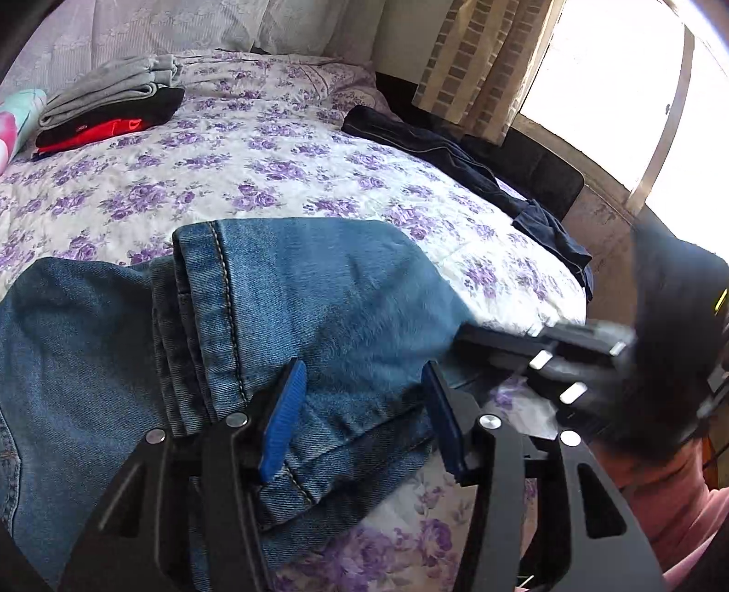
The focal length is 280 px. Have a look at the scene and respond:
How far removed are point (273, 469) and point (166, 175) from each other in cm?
28.4

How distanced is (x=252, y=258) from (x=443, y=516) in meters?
0.143

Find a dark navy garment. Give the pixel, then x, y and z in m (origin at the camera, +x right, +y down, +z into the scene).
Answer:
(461, 167), at (0.192, -0.255, 0.498)

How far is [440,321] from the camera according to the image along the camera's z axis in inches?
6.29

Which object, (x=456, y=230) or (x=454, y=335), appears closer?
(x=454, y=335)

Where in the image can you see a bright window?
(618, 74)

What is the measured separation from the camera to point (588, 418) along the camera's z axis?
0.294ft

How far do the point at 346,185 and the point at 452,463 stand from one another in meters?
0.298

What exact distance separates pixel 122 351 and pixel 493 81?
36.13 inches

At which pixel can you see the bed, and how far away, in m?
(318, 170), 0.314 m

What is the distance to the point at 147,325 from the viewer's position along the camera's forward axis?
0.104 metres

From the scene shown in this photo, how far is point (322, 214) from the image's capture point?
236 mm

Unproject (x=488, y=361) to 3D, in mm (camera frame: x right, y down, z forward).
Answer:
(67, 35, 139)

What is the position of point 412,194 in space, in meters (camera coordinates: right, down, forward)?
(0.062, -0.132, 0.348)

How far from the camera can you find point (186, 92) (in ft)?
1.308

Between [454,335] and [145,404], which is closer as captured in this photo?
[145,404]

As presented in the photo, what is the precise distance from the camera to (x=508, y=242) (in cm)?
33.6

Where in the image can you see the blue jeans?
[282,309]

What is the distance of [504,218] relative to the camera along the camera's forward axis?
1.371 feet

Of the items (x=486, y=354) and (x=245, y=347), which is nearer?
(x=245, y=347)

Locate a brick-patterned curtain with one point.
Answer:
[479, 61]

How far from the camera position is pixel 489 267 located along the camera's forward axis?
10.65 inches
